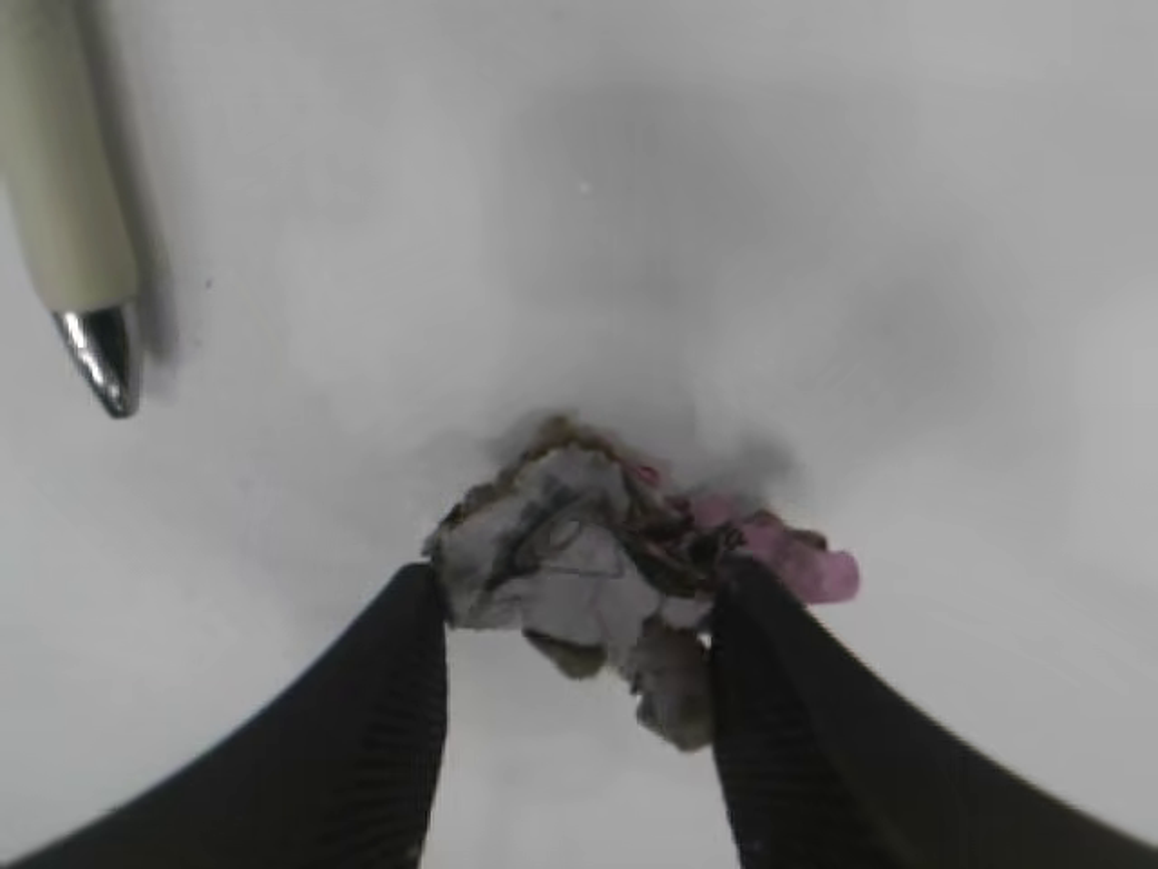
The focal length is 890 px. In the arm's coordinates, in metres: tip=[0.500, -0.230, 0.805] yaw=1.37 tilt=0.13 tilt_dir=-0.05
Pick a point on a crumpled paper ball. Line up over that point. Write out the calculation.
Crumpled paper ball: at (579, 542)
Going straight down, the gripper lands at: (574, 586)
Error right in the image ~ 0.001 m
Error up in the image ~ 0.011 m
Image right, in the arm's axes = (cos(yaw), sin(yaw)) = (cos(1.37), sin(1.37)) = (0.199, 0.980)
Image up, in the arm's axes = (-sin(yaw), cos(yaw)) = (-0.980, 0.199)
Move = error right * image right + error up * image up = 0.001 * (0.199, 0.980) + 0.011 * (-0.980, 0.199) = (-0.011, 0.003) m
Target = tip + move = (0.500, -0.230) + (-0.011, 0.003) = (0.489, -0.227) m
Distance to move = sqrt((-0.011)**2 + 0.003**2) = 0.011 m
Lined up before the move (within 0.02 m)? 0.011 < 0.02, so yes
